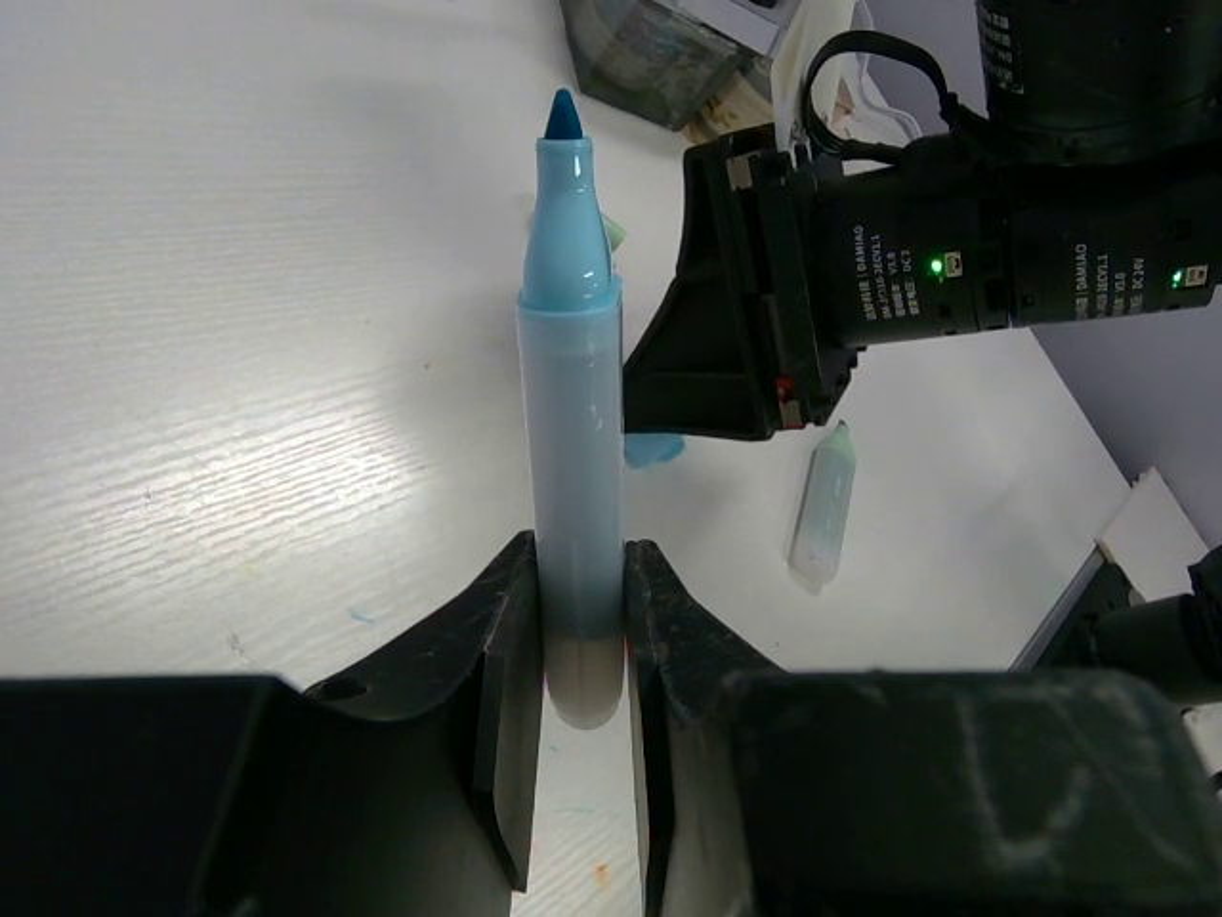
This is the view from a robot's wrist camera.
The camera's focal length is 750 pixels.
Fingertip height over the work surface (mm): 112
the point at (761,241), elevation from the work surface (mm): 115
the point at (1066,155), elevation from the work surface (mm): 191
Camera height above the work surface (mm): 232
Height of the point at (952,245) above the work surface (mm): 154
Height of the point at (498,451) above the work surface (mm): 0
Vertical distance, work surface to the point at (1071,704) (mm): 214
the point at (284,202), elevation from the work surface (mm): 0
